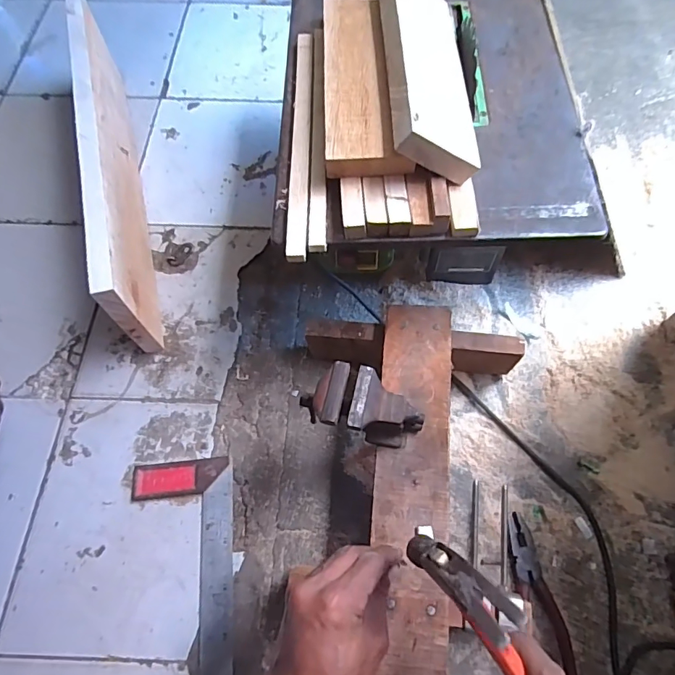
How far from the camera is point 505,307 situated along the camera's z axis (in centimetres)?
67.1

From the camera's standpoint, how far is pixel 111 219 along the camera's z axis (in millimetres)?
591

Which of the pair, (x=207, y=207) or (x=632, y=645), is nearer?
(x=632, y=645)

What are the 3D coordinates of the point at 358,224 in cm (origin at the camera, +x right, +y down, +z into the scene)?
(2.1, -10.8, 43.8)

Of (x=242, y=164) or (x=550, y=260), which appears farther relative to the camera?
(x=242, y=164)

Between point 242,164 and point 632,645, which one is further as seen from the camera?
point 242,164

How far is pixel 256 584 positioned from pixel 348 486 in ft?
0.510

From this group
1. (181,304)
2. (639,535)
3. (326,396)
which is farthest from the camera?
(181,304)

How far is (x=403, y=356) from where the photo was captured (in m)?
0.526

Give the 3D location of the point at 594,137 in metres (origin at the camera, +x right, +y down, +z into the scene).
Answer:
(0.461, -0.356, 0.799)

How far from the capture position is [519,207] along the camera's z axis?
45.2cm

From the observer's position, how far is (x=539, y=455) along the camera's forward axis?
1.882 ft

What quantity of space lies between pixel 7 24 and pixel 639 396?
4.544 ft

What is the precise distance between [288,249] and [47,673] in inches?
20.83

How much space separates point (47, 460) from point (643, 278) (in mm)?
884

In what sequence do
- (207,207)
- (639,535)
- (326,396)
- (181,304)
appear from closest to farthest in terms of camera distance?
1. (326,396)
2. (639,535)
3. (181,304)
4. (207,207)

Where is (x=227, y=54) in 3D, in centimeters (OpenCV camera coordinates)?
(-21.6, -56.2, 93.6)

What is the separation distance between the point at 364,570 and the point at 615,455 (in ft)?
1.354

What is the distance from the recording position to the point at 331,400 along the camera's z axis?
432 millimetres

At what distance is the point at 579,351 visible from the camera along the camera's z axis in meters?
0.631

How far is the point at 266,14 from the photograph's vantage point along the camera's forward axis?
3.230ft

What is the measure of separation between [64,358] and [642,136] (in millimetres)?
1015

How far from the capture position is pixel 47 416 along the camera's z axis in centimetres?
62.9
